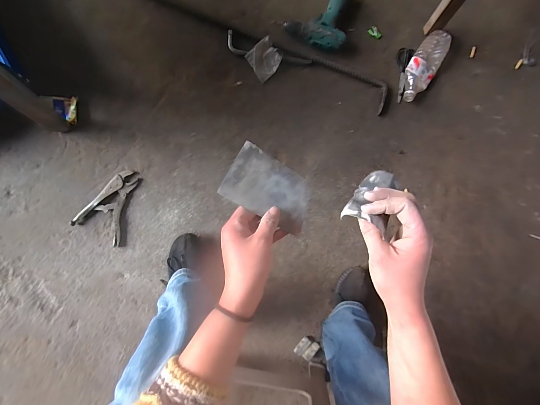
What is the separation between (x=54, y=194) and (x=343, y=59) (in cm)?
91.2

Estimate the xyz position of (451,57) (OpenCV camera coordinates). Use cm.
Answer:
(52.6, -41.9, 79.2)

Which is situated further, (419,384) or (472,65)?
(472,65)

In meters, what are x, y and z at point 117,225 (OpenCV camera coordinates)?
(-0.429, 0.064, 0.768)

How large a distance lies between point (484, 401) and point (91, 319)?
1.23 m

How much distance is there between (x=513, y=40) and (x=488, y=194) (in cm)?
46.1

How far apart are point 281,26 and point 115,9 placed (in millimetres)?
472

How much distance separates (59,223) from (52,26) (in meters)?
0.54

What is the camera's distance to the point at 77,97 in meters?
0.76

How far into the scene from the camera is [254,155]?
1.116 feet

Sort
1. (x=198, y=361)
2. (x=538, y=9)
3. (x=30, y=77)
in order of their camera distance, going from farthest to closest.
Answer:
(x=538, y=9) > (x=30, y=77) > (x=198, y=361)

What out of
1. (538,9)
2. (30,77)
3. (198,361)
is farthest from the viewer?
(538,9)

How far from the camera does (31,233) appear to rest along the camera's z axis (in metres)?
0.76

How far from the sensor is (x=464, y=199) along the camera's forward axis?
842 millimetres

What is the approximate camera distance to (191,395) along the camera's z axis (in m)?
0.26

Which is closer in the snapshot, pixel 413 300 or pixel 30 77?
pixel 413 300

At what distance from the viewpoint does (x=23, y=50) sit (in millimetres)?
727

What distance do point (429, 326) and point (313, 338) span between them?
56.6 centimetres

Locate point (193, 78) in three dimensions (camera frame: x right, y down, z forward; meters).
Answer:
(-0.222, -0.360, 0.792)

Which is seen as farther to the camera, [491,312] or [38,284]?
[491,312]

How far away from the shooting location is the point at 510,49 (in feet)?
2.67

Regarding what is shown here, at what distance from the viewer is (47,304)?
76.0 centimetres

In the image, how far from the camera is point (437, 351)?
293 mm
